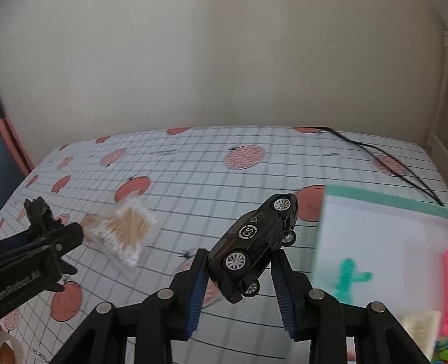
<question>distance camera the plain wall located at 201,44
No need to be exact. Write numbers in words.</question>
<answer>Sixteen inches</answer>
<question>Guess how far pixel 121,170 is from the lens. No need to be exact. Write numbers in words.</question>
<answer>Sixteen inches</answer>
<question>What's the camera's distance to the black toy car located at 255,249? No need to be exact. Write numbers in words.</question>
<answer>Four inches</answer>
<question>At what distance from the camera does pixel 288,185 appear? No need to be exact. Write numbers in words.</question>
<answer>Eleven inches</answer>
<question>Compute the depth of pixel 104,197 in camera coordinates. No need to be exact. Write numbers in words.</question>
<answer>Thirteen inches</answer>
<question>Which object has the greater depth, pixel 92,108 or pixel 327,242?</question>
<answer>Pixel 92,108</answer>
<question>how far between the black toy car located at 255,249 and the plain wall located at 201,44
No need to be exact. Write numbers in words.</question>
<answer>Nineteen inches</answer>
